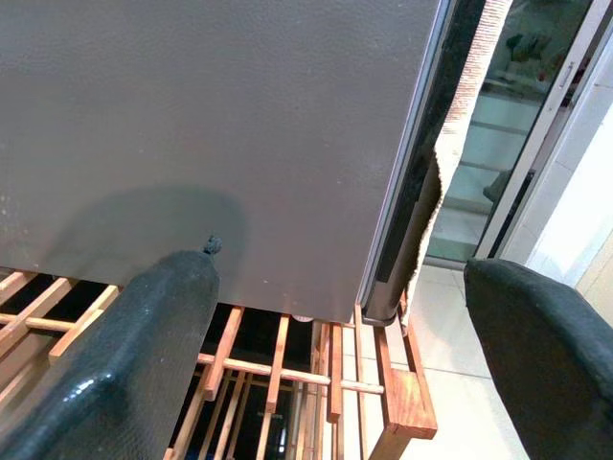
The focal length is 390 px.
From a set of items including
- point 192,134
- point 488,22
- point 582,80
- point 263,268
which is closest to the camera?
point 488,22

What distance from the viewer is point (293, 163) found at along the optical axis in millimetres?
298

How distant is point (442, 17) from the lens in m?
0.244

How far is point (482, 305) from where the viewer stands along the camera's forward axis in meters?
0.093

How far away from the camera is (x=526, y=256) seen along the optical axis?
145.1 centimetres

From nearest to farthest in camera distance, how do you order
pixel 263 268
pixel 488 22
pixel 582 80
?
pixel 488 22 → pixel 263 268 → pixel 582 80

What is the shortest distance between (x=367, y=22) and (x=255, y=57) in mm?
76

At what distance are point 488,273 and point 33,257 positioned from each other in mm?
398

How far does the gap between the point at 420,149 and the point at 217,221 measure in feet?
0.561

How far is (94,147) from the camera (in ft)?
0.992

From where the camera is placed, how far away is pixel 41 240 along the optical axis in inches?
13.79

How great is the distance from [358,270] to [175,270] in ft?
0.901

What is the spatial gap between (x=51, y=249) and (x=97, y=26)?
0.663ft

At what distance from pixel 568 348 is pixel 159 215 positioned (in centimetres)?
31.4

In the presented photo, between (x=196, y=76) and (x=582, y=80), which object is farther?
(x=582, y=80)

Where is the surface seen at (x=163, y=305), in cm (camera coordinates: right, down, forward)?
(-2.5, 1.3, 6.9)

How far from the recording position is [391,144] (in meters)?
0.285

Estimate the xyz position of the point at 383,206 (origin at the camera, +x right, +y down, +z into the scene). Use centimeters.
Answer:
(6.2, -2.0, 31.0)

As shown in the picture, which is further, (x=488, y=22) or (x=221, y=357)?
(x=221, y=357)

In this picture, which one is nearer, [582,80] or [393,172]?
[393,172]

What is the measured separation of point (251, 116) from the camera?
28.2cm

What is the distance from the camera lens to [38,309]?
31.9 centimetres

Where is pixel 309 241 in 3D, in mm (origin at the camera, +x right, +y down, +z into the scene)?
(4, 9, 333)
